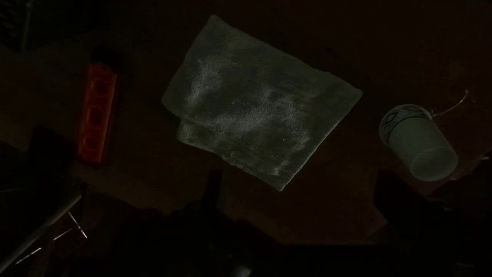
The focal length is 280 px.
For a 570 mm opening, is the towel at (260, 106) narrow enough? yes
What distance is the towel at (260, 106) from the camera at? Looks like 0.425 m.
